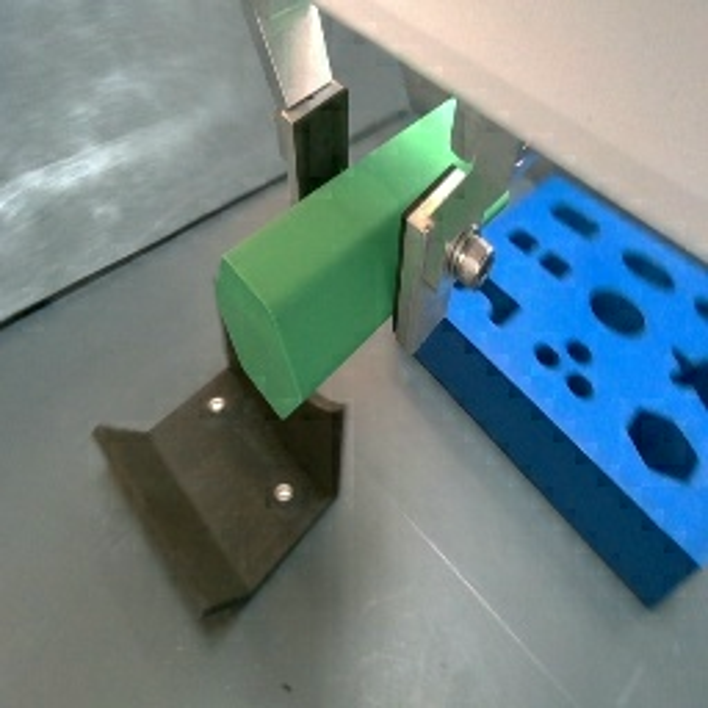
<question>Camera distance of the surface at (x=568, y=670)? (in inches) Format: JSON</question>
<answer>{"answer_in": 9.7}</answer>
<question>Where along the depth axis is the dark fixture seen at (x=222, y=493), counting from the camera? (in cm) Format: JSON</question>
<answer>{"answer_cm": 28.4}</answer>
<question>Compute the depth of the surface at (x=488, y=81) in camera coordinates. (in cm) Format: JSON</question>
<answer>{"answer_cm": 7.2}</answer>
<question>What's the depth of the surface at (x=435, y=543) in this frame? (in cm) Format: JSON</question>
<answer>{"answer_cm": 28.3}</answer>
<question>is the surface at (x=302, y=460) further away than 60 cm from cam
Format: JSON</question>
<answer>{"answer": false}</answer>
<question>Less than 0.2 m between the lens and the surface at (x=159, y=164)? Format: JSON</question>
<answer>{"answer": false}</answer>
